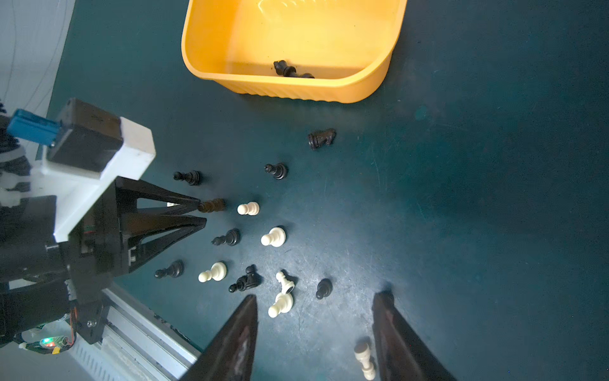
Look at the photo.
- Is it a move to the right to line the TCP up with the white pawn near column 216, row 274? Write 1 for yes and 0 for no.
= 0
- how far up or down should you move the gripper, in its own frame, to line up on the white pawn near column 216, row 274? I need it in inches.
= down 5.2
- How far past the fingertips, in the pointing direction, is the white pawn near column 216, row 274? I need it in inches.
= 5.5
